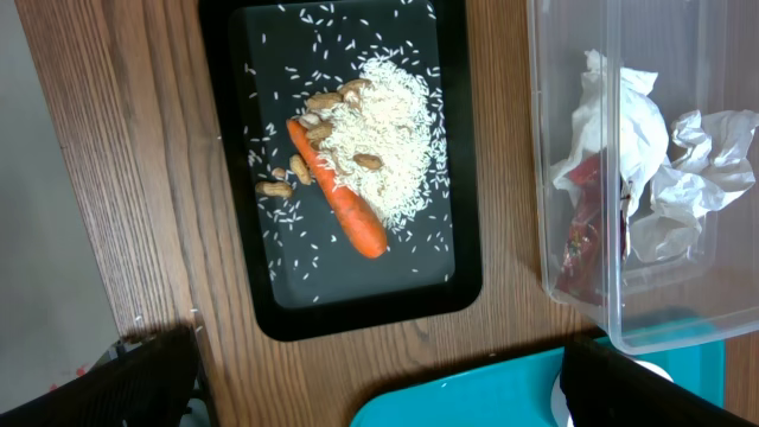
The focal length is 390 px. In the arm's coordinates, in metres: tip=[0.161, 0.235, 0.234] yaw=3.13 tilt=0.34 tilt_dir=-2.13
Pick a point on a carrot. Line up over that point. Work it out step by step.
Carrot: at (362, 227)
Where the gripper would land: (329, 208)
Offset right in the image ~ 0.025 m
Offset up in the image ~ -0.013 m
Image right, in the arm's axes = (cos(yaw), sin(yaw)) = (cos(3.13), sin(3.13)) = (-1.000, 0.012)
Image up, in the arm's axes = (-sin(yaw), cos(yaw)) = (-0.012, -1.000)
Move = offset right * image right + offset up * image up = 0.025 * (-1.000, 0.012) + (-0.013) * (-0.012, -1.000) = (-0.025, 0.013) m
Target = tip + move = (0.161, 0.235) + (-0.025, 0.013) = (0.136, 0.248) m
Distance to move = sqrt((-0.025)**2 + 0.013**2) = 0.028 m
Lined up already (within 0.02 m)? 0.028 >= 0.02, so no
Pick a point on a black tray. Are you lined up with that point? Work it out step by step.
Black tray: at (359, 292)
Where the gripper would land: (329, 208)
Offset right in the image ~ 0.026 m
Offset up in the image ~ -0.077 m
Image right, in the arm's axes = (cos(yaw), sin(yaw)) = (cos(3.13), sin(3.13)) = (-1.000, 0.012)
Image up, in the arm's axes = (-sin(yaw), cos(yaw)) = (-0.012, -1.000)
Move = offset right * image right + offset up * image up = 0.026 * (-1.000, 0.012) + (-0.077) * (-0.012, -1.000) = (-0.025, 0.077) m
Target = tip + move = (0.161, 0.235) + (-0.025, 0.077) = (0.136, 0.312) m
Distance to move = sqrt((-0.025)**2 + 0.077**2) = 0.081 m
Lined up (within 0.02 m)? 0.081 >= 0.02, so no
